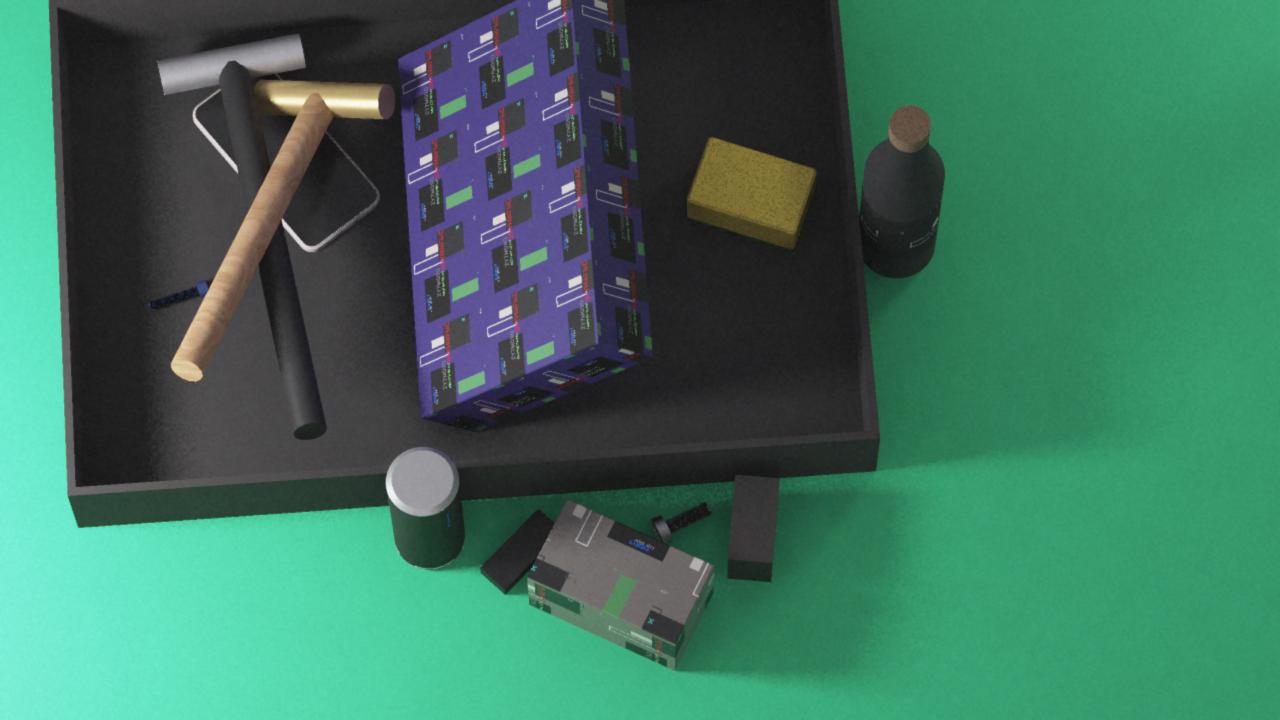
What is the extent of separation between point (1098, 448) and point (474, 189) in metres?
0.51

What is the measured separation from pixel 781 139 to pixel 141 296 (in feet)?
1.66

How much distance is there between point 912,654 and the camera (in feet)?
12.62

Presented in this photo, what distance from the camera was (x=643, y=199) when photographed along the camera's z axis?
3.97 metres

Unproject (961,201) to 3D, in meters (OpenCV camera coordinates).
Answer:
(0.246, -0.121, 3.972)

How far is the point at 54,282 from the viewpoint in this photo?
395.1cm

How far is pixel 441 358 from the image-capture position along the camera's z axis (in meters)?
3.86

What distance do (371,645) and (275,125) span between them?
422mm

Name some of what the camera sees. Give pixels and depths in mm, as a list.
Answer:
- block (518, 553): 3861 mm
- hammer (274, 198): 3881 mm

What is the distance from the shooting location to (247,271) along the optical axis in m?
3.84

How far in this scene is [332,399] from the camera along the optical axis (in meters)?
3.92

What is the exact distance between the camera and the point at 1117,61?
157.98 inches

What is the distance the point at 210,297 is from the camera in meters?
3.82

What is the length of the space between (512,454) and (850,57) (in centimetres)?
41.6

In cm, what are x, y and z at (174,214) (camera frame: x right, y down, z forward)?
(-35.6, -11.1, 396.7)
